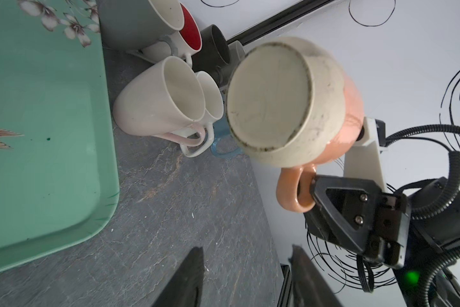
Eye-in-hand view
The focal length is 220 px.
What direction, left or right, puts the gripper in line with the green tray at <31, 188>? Use a full sentence.

In this image, the green tray sits on the gripper's left.

Is the white mug at <159, 104> positioned less than 14 inches from the arm's fingertips? Yes or no?

yes

Compared with the jaws, is the handle at <295, 200> on the left or the right? Use a full sentence.

Horizontally, the handle at <295, 200> is offset from the gripper to the right.

